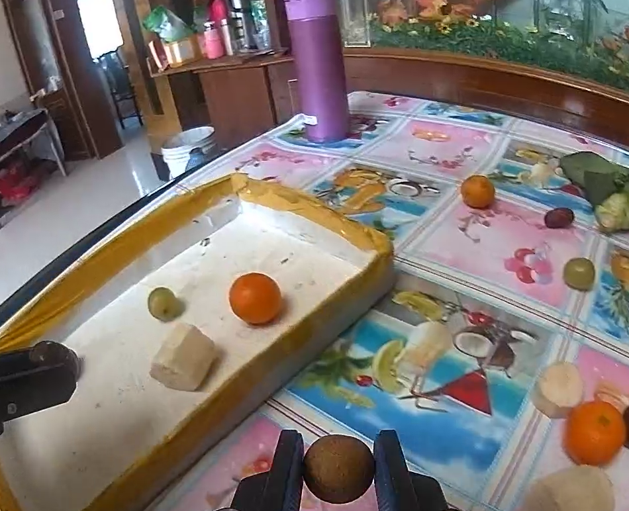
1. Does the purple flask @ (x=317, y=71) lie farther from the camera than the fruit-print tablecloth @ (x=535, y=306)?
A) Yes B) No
A)
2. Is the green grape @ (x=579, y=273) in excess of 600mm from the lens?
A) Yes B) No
B)
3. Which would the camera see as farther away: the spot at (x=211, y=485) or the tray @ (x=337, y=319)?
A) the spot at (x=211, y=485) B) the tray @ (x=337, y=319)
B)
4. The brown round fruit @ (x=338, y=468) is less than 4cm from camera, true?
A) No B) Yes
A)
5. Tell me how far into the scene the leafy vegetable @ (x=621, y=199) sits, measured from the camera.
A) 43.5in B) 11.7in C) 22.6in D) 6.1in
B)
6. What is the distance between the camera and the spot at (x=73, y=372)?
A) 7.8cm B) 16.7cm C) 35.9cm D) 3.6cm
B)
